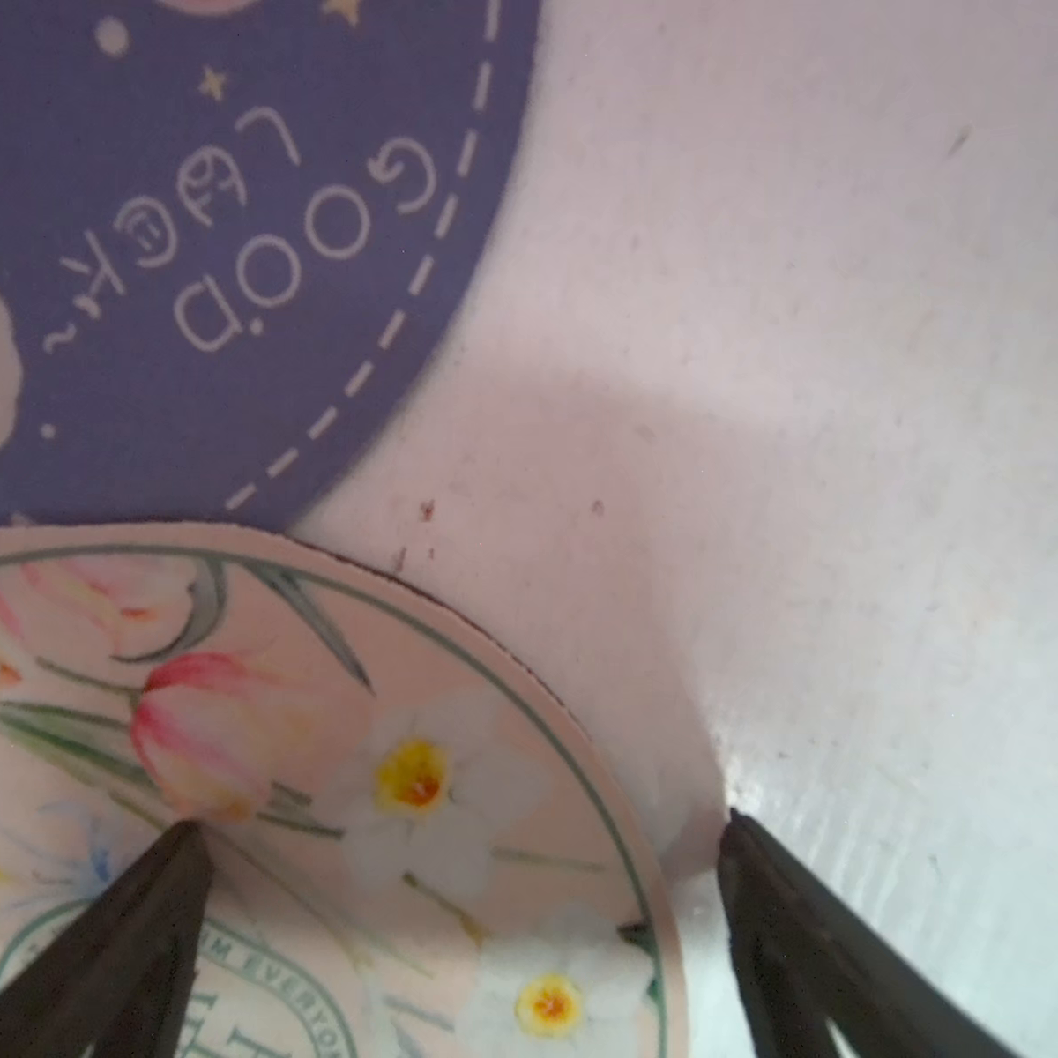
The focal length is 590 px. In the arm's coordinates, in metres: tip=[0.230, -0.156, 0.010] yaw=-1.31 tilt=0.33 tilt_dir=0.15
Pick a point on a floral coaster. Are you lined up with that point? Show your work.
Floral coaster: pixel (249, 778)
Where the gripper would land: (455, 847)
Offset right in the image ~ -0.033 m
Offset up in the image ~ 0.011 m
Image right, in the arm's axes = (cos(yaw), sin(yaw)) = (cos(-1.31), sin(-1.31)) = (0.258, -0.966)
Image up, in the arm's axes = (-sin(yaw), cos(yaw)) = (0.966, 0.258)
Move = offset right * image right + offset up * image up = -0.033 * (0.258, -0.966) + 0.011 * (0.966, 0.258) = (0.002, 0.035) m
Goal = tip + move = (0.230, -0.156) + (0.002, 0.035) = (0.232, -0.121) m
Distance to move = sqrt(0.002**2 + 0.035**2) = 0.035 m
Lined up (within 0.02 m)? 0.035 >= 0.02, so no
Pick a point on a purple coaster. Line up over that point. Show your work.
Purple coaster: pixel (157, 274)
Where the gripper would land: (455, 847)
Offset right in the image ~ -0.042 m
Offset up in the image ~ 0.084 m
Image right, in the arm's axes = (cos(yaw), sin(yaw)) = (cos(-1.31), sin(-1.31)) = (0.258, -0.966)
Image up, in the arm's axes = (-sin(yaw), cos(yaw)) = (0.966, 0.258)
Move = offset right * image right + offset up * image up = -0.042 * (0.258, -0.966) + 0.084 * (0.966, 0.258) = (0.070, 0.062) m
Goal = tip + move = (0.230, -0.156) + (0.070, 0.062) = (0.300, -0.094) m
Distance to move = sqrt(0.070**2 + 0.062**2) = 0.094 m
Lined up before moving (within 0.02 m)? 0.094 >= 0.02, so no
